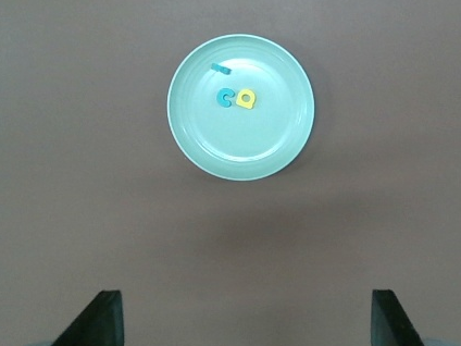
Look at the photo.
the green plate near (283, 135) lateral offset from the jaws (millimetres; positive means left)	-21
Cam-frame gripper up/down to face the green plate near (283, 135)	up
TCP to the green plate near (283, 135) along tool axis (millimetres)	427
